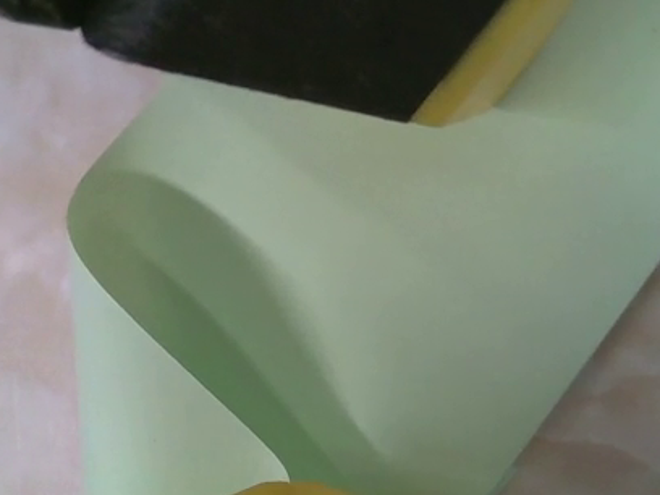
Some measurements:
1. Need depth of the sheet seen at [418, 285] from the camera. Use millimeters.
approximately 110 mm
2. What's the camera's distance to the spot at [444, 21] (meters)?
approximately 0.063 m
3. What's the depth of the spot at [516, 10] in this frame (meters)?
approximately 0.069 m
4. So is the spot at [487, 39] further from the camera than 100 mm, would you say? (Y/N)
N
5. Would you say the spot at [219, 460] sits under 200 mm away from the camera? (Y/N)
Y
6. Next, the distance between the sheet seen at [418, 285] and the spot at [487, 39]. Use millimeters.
approximately 49 mm
